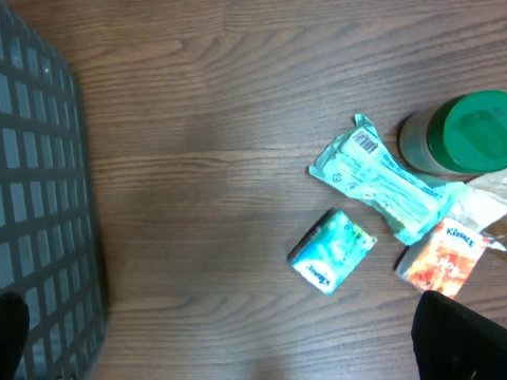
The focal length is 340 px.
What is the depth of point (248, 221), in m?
0.38
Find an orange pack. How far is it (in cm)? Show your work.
Location: (435, 267)
Edges: (422, 289), (462, 224)
Span in the image = √((462 − 422)² + (289 − 224)²) = 76 px
Actual span ≈ 7.4 cm
Depth = focal length × actual span ÷ span in the image = 340 × 7.4 ÷ 76 = 33.1 cm
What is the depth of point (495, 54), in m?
0.34
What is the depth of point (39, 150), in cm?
26.0
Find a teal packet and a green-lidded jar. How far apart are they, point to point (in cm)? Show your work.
Teal packet: pixel (412, 198), depth ≈ 32.1 cm
Green-lidded jar: pixel (466, 137), depth ≈ 26.7 cm
Gap across the image ≈ 5.1 cm
Depth gap = 32.1 − 26.7 = 5.4 cm
Straight-line distance = √(gap across the image² + depth gap²) = √(5.1² + 5.4²) = 7.4 cm
